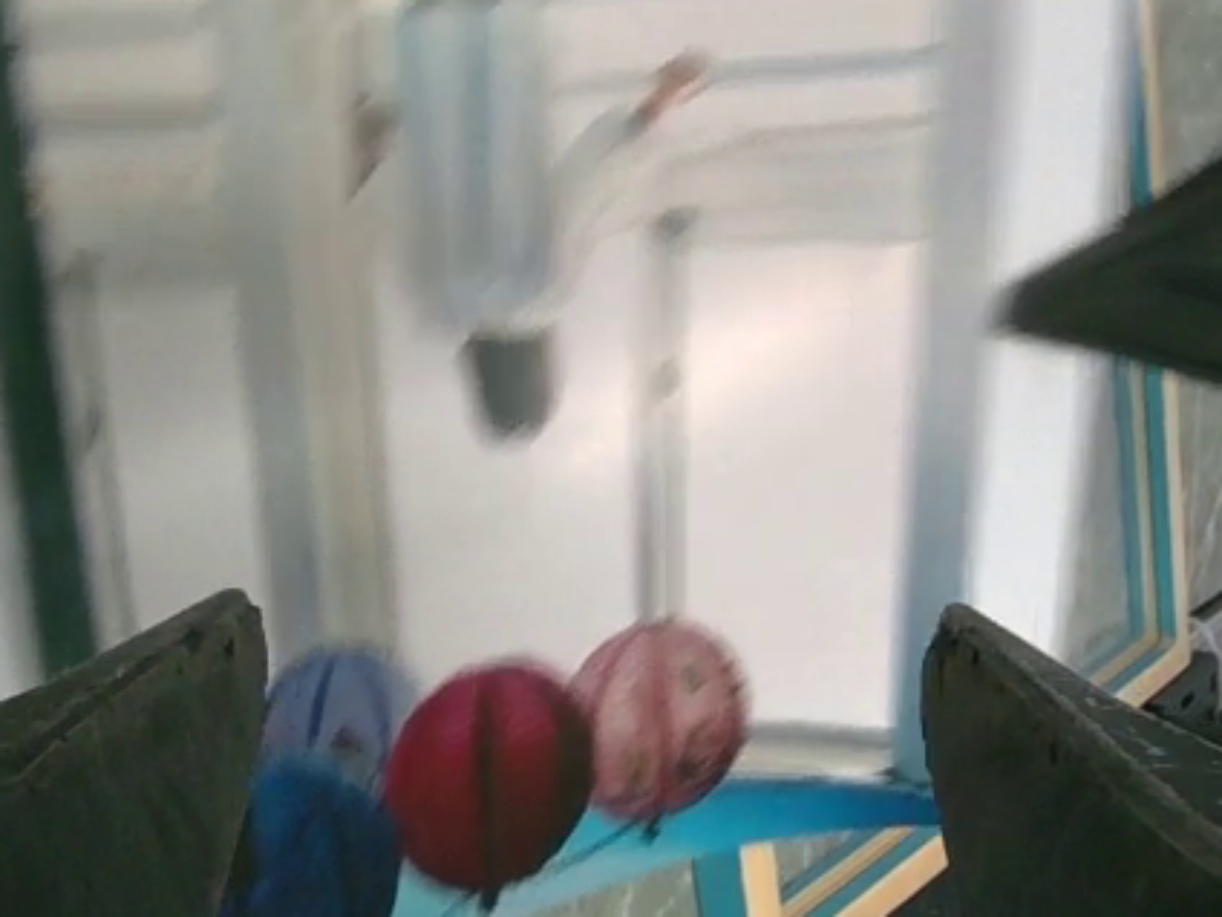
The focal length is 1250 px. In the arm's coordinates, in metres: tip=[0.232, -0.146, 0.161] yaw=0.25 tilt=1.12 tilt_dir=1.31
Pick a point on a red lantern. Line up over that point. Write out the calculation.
Red lantern: pixel (488, 782)
Going straight down, the gripper lands at: (92, 562)
Offset right in the picture ≈ 0.102 m
Offset up in the picture ≈ -0.061 m
Picture right, in the arm's axes = (cos(yaw), sin(yaw)) = (cos(0.25), sin(0.25)) = (0.969, 0.247)
Picture up, in the arm's axes = (-sin(yaw), cos(yaw)) = (-0.247, 0.969)
Move = offset right × picture right + offset up × picture up = 0.102 × (0.969, 0.247) + (-0.061) × (-0.247, 0.969) = (0.114, -0.034) m
New position = tip + move = (0.232, -0.146) + (0.114, -0.034) = (0.346, -0.180) m
Length of the move = √(0.114² + (-0.034)²) = 0.119 m
Lined up already (within 0.02 m)? 0.119 ≥ 0.02, so no
